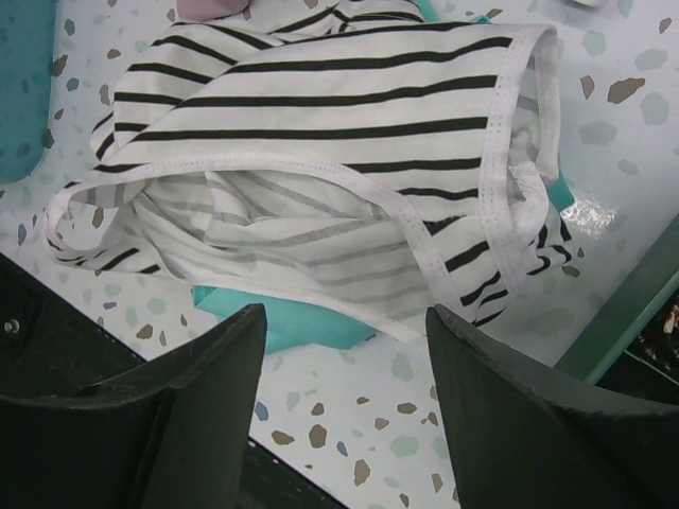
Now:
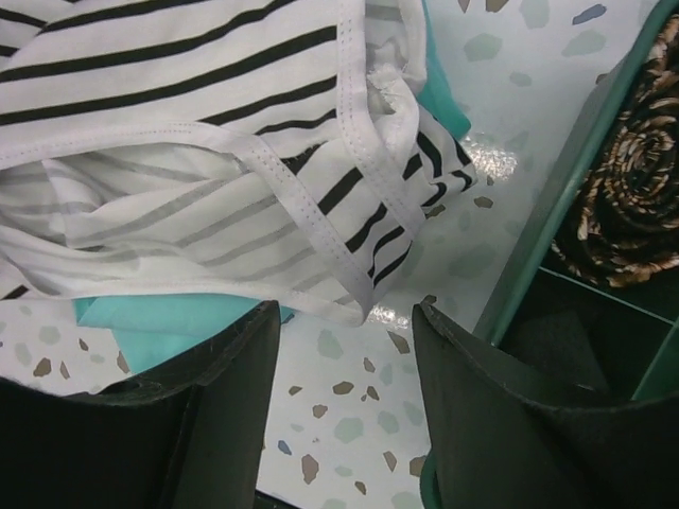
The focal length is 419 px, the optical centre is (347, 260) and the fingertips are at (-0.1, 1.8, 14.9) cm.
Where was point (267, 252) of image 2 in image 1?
[379, 284]
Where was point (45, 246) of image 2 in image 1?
[183, 237]
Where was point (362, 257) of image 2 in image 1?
[470, 311]
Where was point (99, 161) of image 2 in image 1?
[245, 177]
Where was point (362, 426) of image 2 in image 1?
[417, 446]
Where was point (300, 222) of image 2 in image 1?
[427, 273]
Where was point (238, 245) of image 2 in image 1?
[356, 274]
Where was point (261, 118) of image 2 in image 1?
[404, 177]
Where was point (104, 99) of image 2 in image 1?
[265, 130]
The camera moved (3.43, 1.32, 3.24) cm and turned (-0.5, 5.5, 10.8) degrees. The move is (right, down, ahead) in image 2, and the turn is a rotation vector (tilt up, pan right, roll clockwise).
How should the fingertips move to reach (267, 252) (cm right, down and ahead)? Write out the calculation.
Same point in image 1: (379, 284)
Lens distortion: small
With the camera's turn undone = (379, 284) rotated by (0.5, -5.5, -10.8) degrees = (343, 278)
Shift in x = 343 - 267 = 76 px
Pixels from centre = 343 - 347 = -4 px
Depth = (focal length · move right - pixels from centre · move ahead) / shift = (419 · 3.43 - (-4) · 3.24) / 76 = (1437.17 - (-12.96)) / 76 = 1450.13 / 76 = 19.1 cm
Right of the camera = (x - centre x) · depth / focal length = (267 - 347) · 19.1 / 419 = -3.6 cm
Down from the camera = (y - centre y) · depth / focal length = (252 - 260) · 19.1 / 419 = -0.4 cm
Offset = (right, down, depth) - fingertips = (-3.6, -0.4, 19.1) - (-0.1, 1.8, 14.9) = (-3.5, -2.2, 4.2) cm
Would the fingertips close on that exact spot? no
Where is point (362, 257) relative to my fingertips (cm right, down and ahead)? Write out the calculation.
Same point in image 1: (470, 311)
Lens distortion: small
With the camera's turn undone = (470, 311) rotated by (0.5, -5.5, -10.8) degrees = (434, 287)
Shift in x = 434 - 362 = 72 px
Pixels from centre = 434 - 347 = 87 px
Depth = (focal length · move right - pixels from centre · move ahead) / shift = (419 · 3.43 - 87 · 3.24) / 72 = (1437.17 - 281.88) / 72 = 1155.29 / 72 = 16.0 cm
Right of the camera = (x - centre x) · depth / focal length = (362 - 347) · 16.0 / 419 = 0.6 cm
Down from the camera = (y - centre y) · depth / focal length = (257 - 260) · 16.0 / 419 = -0.1 cm
Offset = (right, down, depth) - fingertips = (0.6, -0.1, 16.0) - (-0.1, 1.8, 14.9) = (0.7, -1.9, 1.1) cm
Would the fingertips close on that exact spot? no
